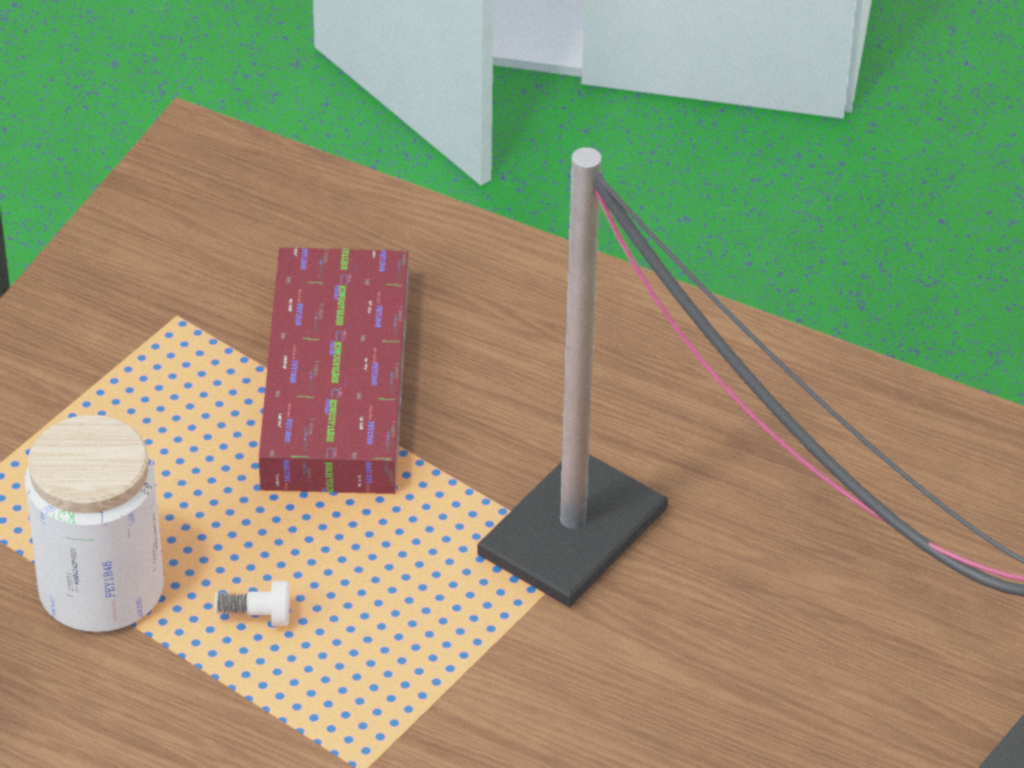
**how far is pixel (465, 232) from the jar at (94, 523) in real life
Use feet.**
1.6

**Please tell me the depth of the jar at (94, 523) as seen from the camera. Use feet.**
8.0

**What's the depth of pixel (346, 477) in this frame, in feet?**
8.5

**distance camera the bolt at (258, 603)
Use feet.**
8.2

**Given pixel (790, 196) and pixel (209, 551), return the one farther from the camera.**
pixel (790, 196)

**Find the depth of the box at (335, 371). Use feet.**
8.7

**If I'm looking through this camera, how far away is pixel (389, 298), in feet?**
8.8

